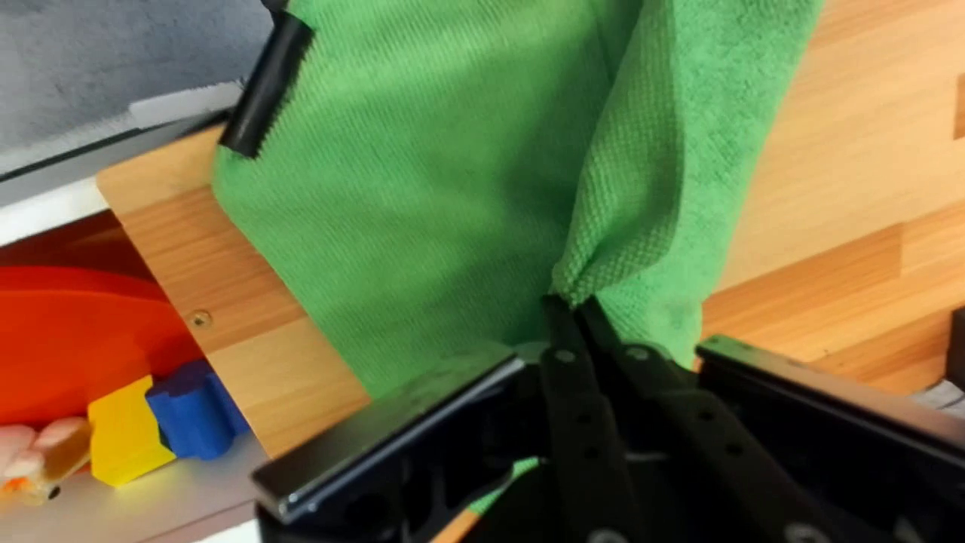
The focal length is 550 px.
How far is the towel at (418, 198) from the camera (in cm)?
19.0
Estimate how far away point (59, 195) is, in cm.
20.6
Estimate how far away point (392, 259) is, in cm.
21.0
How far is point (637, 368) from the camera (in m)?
0.12
